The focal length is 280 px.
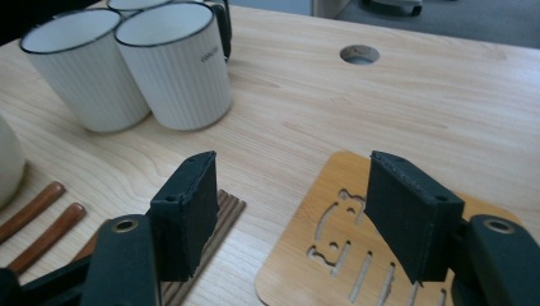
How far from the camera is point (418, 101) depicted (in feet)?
0.933

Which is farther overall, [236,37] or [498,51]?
[236,37]

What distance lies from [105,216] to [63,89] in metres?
0.121

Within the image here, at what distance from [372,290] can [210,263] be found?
10.7 cm

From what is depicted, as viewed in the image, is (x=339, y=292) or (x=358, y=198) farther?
(x=358, y=198)

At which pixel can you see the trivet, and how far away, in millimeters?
(344,255), 188 millimeters

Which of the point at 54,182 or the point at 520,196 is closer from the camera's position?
the point at 520,196

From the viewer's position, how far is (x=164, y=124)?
0.279 m

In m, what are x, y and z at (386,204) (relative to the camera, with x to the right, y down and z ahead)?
(0.038, 0.017, 0.089)

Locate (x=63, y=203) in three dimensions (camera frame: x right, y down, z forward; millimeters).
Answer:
(-178, 44, 236)

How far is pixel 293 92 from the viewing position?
31.2 cm

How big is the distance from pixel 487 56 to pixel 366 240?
0.293 metres

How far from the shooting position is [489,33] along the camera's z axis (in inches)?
57.02

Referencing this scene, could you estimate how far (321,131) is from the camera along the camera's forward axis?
267 mm

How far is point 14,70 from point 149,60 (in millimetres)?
338

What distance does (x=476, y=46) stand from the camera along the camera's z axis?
34.2 centimetres

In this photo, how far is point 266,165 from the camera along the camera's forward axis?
9.67 inches

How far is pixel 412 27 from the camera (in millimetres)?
1561
